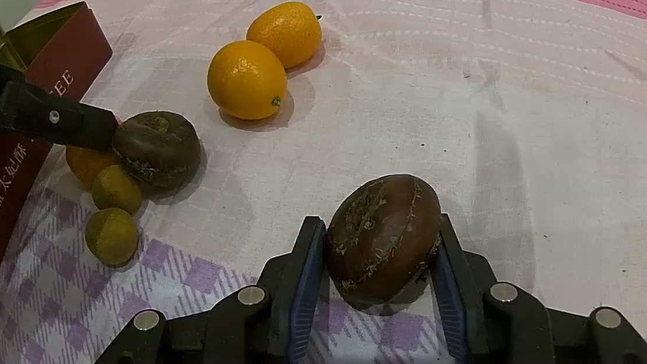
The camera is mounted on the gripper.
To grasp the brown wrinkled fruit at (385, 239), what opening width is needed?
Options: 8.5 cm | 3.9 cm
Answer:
3.9 cm
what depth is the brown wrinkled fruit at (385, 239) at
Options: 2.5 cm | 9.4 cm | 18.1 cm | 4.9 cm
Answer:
9.4 cm
